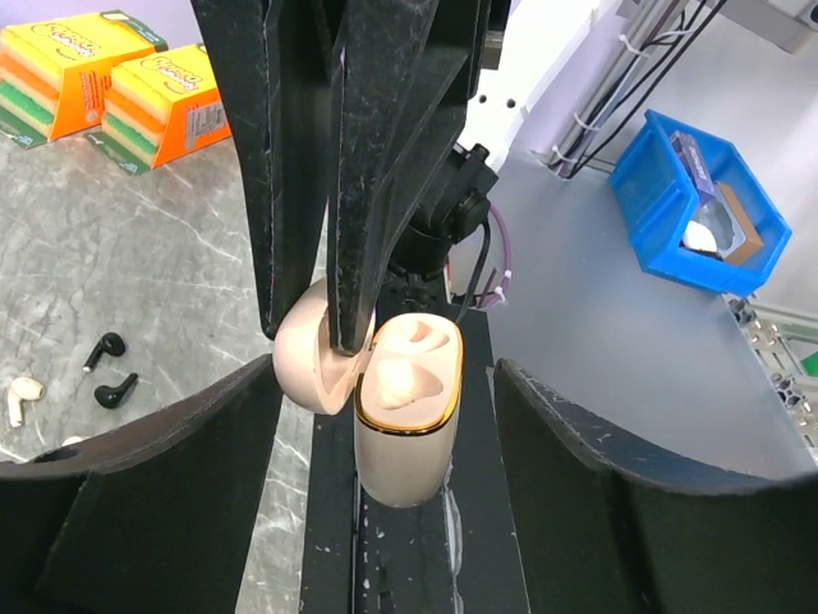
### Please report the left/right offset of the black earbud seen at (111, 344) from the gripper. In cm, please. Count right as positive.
-20.8

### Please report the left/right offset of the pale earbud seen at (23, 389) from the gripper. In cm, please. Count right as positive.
-24.3

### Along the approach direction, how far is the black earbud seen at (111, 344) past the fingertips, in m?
0.124

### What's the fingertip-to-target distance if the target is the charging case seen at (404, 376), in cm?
3.5

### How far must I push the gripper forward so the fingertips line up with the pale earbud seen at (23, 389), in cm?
7.9

